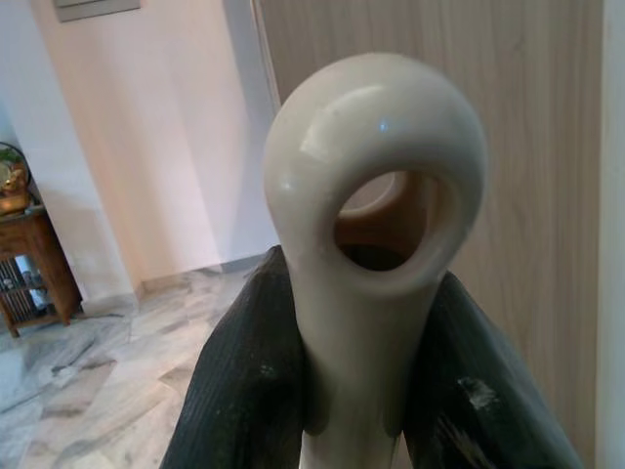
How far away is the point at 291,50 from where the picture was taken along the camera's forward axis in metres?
0.49

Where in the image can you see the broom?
[376, 166]

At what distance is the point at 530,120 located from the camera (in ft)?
1.84

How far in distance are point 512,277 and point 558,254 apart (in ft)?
0.26

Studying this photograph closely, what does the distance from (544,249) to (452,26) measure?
360 millimetres

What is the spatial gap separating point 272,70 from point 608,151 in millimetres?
496

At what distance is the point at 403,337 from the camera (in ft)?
0.20

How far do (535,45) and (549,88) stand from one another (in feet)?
0.20

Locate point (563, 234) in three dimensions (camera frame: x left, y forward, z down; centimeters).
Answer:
(-38.4, 61.4, 0.2)

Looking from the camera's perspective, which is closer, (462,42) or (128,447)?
(462,42)

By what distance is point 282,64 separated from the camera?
49.3 centimetres

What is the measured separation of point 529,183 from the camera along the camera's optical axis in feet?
1.92

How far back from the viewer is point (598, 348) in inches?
26.68

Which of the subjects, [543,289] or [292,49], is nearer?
[292,49]

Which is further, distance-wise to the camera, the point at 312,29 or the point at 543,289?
the point at 543,289

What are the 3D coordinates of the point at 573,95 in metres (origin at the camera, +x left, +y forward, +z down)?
(-0.363, 0.558, -0.194)

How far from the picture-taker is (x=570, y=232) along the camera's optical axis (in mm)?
614

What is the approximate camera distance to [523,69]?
0.54 m
